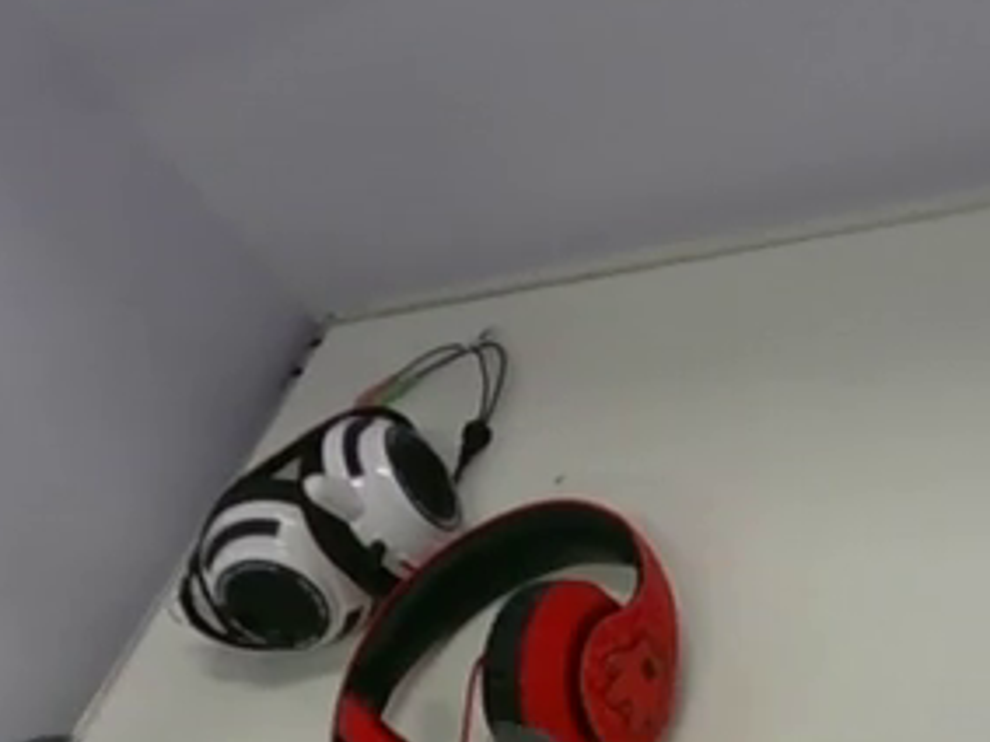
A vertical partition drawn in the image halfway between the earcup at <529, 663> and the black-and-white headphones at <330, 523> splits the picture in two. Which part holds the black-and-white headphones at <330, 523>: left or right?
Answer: left
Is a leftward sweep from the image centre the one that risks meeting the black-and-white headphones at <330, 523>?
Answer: yes
